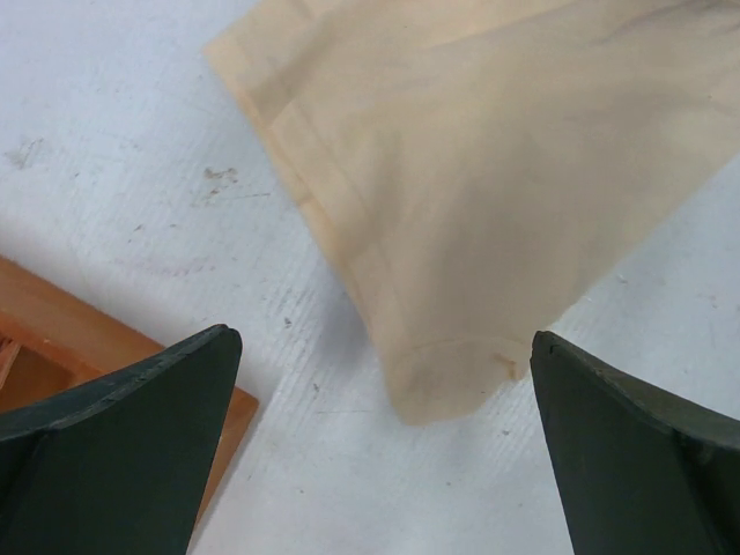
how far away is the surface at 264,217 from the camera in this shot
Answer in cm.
23.8cm
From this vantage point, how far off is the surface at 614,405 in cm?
8.8cm
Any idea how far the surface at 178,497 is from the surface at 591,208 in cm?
19.5cm
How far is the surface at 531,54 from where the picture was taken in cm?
22.0cm
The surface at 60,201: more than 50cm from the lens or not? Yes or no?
no
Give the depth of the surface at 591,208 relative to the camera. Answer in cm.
22.0cm
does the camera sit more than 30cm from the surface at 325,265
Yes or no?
no
